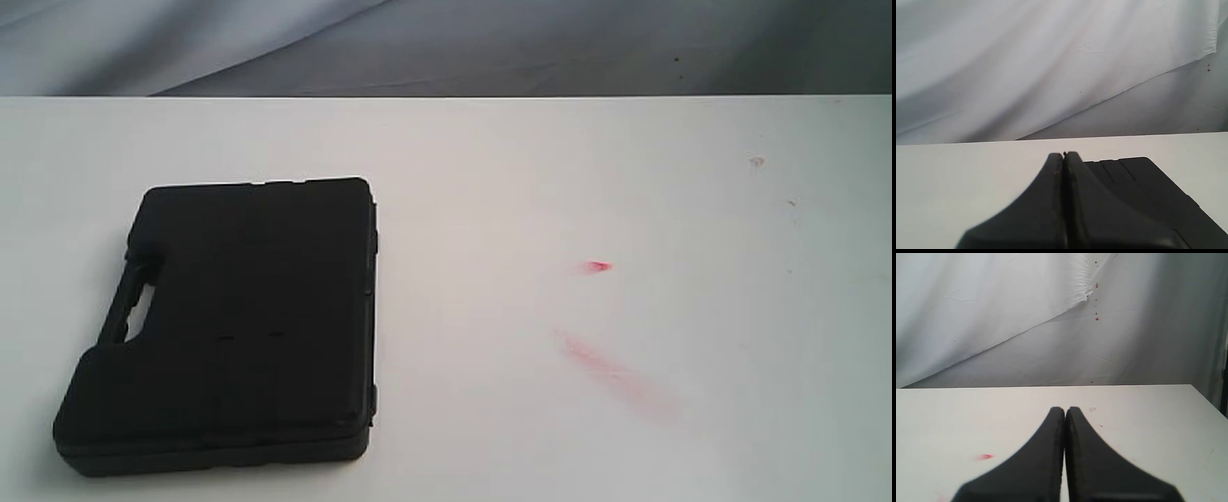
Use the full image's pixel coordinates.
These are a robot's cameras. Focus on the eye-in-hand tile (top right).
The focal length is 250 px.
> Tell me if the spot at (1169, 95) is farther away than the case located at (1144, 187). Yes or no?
yes
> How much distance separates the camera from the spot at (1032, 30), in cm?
84.2cm
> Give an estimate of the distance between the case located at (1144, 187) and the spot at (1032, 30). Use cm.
62.4cm
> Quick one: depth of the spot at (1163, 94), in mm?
1008mm
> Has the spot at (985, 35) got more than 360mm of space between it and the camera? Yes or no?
yes
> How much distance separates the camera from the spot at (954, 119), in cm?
87.7cm
